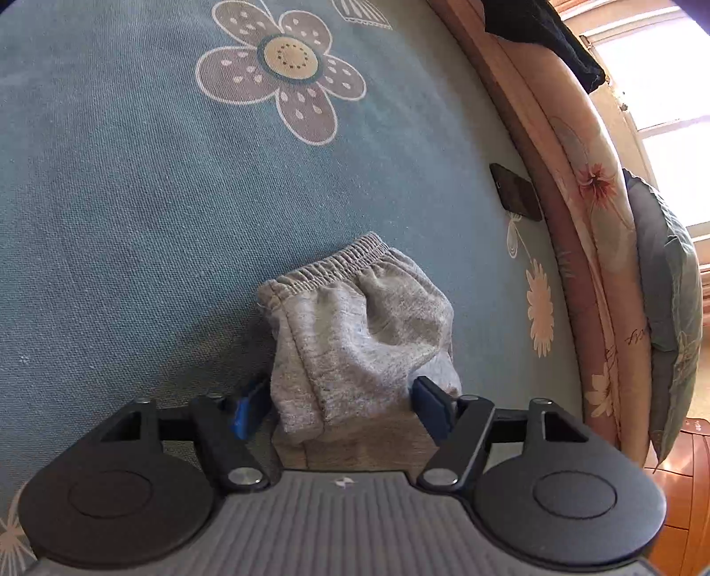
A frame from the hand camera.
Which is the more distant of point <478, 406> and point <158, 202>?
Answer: Point <158, 202>.
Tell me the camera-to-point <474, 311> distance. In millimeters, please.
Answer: 320 mm.
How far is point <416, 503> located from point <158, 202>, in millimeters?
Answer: 176 mm.
